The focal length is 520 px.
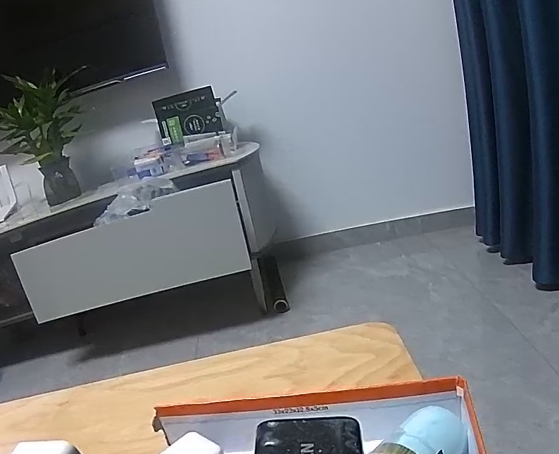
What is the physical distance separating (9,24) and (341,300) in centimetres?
139.5

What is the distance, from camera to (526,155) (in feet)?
4.54

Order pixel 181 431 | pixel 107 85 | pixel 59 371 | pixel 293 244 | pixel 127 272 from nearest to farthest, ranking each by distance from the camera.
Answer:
pixel 181 431 → pixel 127 272 → pixel 59 371 → pixel 107 85 → pixel 293 244

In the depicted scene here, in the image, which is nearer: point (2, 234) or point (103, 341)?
point (2, 234)

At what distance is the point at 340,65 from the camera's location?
5.463 ft

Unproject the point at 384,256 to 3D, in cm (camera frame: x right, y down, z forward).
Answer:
(35.0, 9.5, 174.6)

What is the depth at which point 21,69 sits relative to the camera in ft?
4.99

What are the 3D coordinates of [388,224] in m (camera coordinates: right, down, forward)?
(0.387, -0.016, 1.855)

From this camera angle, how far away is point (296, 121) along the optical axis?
1727 mm

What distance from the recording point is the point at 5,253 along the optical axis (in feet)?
4.74

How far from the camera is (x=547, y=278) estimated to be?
4.293ft

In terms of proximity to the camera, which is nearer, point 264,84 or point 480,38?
point 480,38

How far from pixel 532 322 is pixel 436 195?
0.73 meters

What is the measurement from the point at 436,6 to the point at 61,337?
166.4 cm

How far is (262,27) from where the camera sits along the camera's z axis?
63.67 inches

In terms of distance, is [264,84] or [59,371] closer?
[59,371]

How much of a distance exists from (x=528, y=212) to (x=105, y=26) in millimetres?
1399

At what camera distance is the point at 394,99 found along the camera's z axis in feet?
5.61

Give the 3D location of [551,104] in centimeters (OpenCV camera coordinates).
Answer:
(65.7, -34.0, 116.3)

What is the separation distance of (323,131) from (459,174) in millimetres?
508

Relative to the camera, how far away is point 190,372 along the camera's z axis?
20.34 inches

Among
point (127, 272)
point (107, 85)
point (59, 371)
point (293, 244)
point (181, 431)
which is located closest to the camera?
point (181, 431)

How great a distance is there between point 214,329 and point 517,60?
1.15 metres
